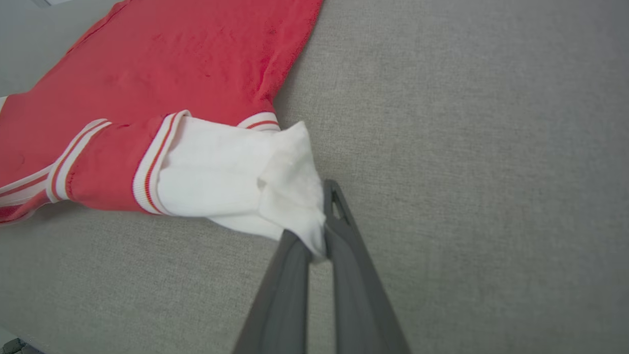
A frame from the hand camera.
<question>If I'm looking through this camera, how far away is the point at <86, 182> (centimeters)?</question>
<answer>The camera is 17.0 centimeters from the point at <86, 182>.</answer>
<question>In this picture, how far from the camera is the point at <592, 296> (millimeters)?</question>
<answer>Around 130 millimeters.</answer>
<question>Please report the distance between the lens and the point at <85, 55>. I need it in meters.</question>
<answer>About 0.298 meters.</answer>
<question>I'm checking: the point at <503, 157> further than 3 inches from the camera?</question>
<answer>Yes</answer>
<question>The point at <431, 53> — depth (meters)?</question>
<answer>Its depth is about 0.216 meters.</answer>
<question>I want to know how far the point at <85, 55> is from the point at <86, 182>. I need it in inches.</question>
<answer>~9.4 inches</answer>
